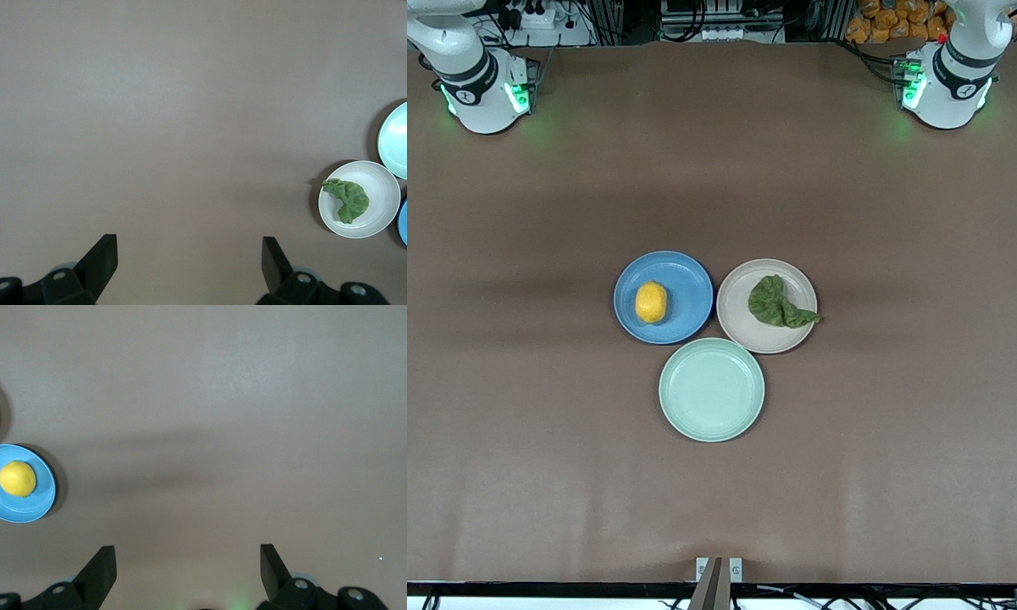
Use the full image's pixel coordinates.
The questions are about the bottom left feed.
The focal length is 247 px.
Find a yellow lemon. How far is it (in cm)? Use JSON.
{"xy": [17, 478], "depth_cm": 54.6}
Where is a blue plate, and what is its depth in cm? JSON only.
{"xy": [38, 502], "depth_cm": 60.4}
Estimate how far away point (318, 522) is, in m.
0.611
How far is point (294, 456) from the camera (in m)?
0.574
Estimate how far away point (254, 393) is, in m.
0.543
